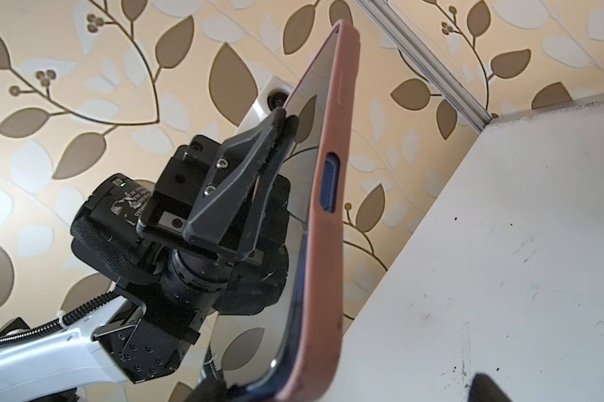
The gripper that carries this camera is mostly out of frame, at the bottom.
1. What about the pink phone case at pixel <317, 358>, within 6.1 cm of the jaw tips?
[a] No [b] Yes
b
